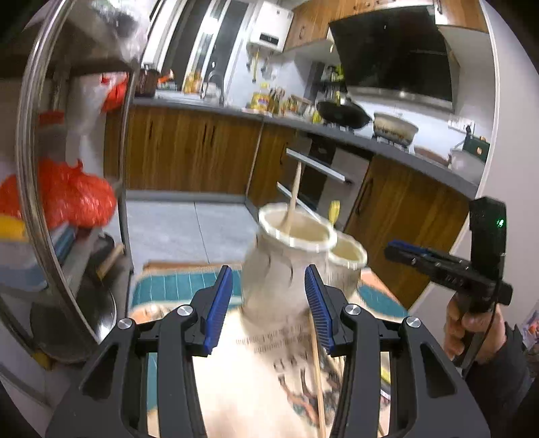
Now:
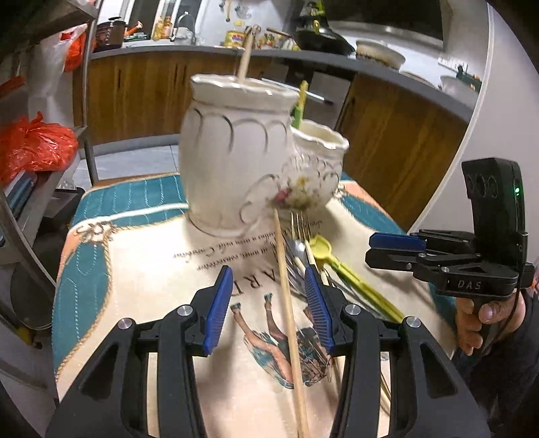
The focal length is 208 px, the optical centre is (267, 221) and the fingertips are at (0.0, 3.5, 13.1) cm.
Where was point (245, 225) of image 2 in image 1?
[287, 322]
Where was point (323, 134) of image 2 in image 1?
[347, 249]
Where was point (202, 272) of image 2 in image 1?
[257, 354]
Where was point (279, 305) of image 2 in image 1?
[310, 375]
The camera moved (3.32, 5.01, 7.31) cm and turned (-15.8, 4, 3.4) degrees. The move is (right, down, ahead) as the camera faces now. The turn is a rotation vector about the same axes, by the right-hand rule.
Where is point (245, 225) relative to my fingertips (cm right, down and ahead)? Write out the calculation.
Same point in image 1: (287, 322)
Lens distortion: too large to triangulate
Depth ≈ 18.9 cm
Right of the camera = (x − centre x) × depth / focal length = (245 − 267) × 18.9 / 208 = -2.0 cm
Down from the camera = (y − centre y) × depth / focal length = (225 − 221) × 18.9 / 208 = 0.4 cm
From the fingertips = (right, down, depth) − fingertips = (-2.0, 0.4, 18.9) − (0.0, 3.5, 13.1) = (-2.0, -3.1, 5.8) cm
Between the fingers? no
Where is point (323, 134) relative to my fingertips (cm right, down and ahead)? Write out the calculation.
Same point in image 1: (347, 249)
Lens distortion: too large to triangulate
Depth ≈ 22.9 cm
Right of the camera ≈ 6.8 cm
Down from the camera ≈ -10.4 cm
From the fingertips = (right, down, depth) − fingertips = (6.8, -10.4, 22.9) − (0.0, 3.5, 13.1) = (6.8, -13.9, 9.8) cm
Between the fingers? no
